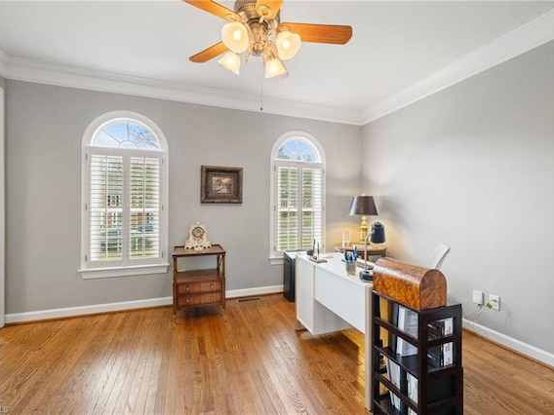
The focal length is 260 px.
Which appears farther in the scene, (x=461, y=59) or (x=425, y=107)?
(x=425, y=107)

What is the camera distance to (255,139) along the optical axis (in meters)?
3.71

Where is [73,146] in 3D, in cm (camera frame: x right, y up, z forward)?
(-234, 70, 297)

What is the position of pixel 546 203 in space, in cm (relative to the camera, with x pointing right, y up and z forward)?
(224, 4, 211)

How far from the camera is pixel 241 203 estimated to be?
11.9 ft

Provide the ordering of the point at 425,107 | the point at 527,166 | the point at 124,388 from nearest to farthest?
the point at 124,388
the point at 527,166
the point at 425,107

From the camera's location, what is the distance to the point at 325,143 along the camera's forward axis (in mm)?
4115

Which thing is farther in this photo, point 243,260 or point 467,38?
point 243,260

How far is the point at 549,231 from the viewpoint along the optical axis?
82.5 inches

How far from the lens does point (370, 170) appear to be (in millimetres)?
4175

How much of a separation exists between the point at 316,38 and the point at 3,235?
3.60m

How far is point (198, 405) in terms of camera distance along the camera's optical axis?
168cm

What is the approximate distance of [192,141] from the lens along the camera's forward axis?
11.2 ft

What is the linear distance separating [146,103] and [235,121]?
1.12m

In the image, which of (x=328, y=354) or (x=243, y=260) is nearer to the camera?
(x=328, y=354)

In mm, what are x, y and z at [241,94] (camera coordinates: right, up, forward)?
(-487, 1564, 3532)

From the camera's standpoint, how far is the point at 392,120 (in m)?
3.73

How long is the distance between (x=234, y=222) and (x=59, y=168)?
6.90 ft

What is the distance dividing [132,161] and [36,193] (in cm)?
102

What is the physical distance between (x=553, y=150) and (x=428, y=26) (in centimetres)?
145

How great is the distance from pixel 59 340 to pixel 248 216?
7.75 ft

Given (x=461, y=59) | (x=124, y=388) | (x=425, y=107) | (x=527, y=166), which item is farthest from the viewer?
(x=425, y=107)

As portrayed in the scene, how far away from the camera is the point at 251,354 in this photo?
89.3 inches
